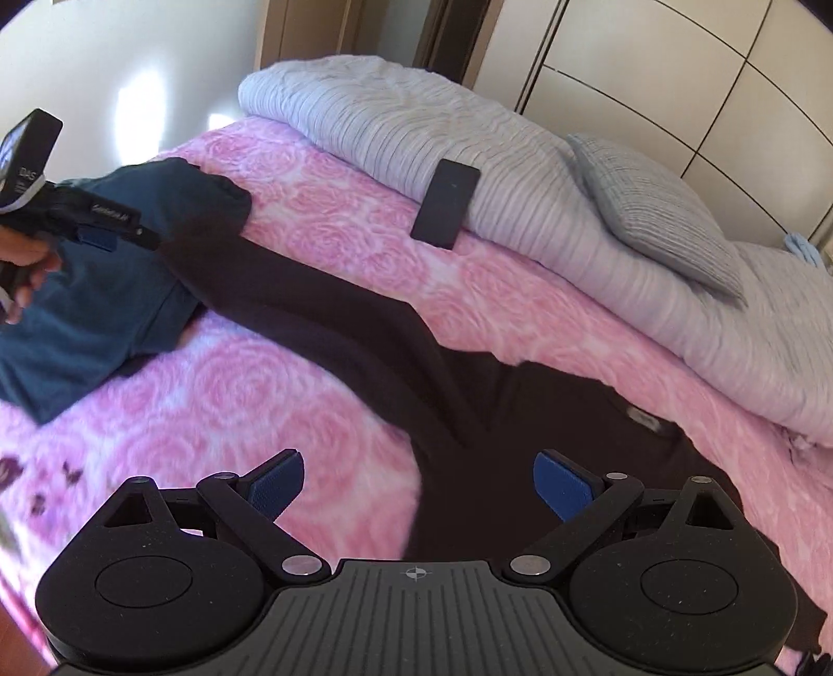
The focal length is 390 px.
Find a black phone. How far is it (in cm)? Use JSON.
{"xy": [445, 204], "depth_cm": 57.3}
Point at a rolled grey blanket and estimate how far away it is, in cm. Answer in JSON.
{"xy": [469, 141], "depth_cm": 64.1}
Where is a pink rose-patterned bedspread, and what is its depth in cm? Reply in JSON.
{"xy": [209, 406], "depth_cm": 36.7}
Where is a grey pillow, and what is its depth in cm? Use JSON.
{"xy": [656, 208], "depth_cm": 54.2}
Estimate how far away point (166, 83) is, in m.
1.005
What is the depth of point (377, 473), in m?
0.356
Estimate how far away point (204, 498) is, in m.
0.076
